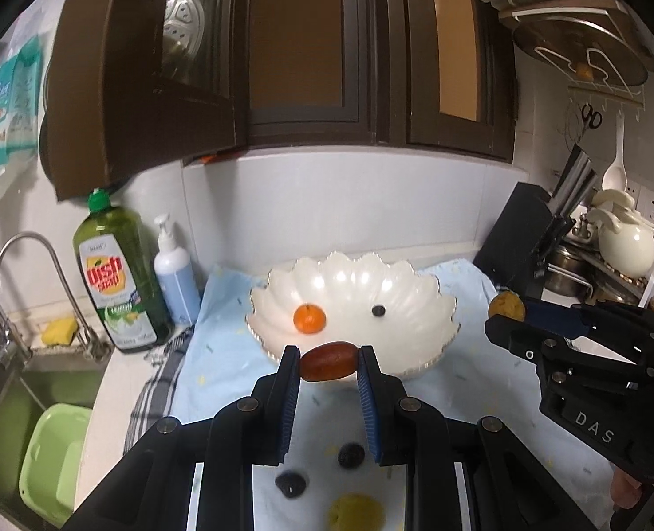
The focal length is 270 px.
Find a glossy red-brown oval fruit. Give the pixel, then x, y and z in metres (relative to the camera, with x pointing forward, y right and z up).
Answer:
[328, 360], at (0.113, 0.001, -0.041)

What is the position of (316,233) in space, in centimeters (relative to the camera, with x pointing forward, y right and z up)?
(47.5, -1.9, 5.5)

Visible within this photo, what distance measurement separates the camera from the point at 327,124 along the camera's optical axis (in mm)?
526

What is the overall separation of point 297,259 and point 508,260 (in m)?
0.417

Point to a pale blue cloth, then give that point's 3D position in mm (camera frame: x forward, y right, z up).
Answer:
(225, 377), at (314, -132, -144)

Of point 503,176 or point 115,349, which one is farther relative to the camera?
point 503,176

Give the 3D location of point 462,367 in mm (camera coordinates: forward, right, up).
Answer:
(322, 188, -137)

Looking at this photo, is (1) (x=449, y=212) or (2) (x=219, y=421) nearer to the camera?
(2) (x=219, y=421)

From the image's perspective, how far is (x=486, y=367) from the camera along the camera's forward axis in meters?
0.315

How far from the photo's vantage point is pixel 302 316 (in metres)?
0.378

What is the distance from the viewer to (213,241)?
42.6cm

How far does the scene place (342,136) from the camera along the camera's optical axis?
0.531m

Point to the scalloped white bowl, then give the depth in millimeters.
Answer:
[420,293], 412 millimeters

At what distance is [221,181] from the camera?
387 millimetres

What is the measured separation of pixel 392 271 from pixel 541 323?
327mm

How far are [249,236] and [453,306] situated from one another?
33.5 centimetres

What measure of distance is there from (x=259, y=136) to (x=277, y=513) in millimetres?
588

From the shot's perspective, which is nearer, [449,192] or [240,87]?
[240,87]

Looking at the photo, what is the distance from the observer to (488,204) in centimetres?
55.1

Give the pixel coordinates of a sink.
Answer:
[43,408]

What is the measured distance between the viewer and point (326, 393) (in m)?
0.297
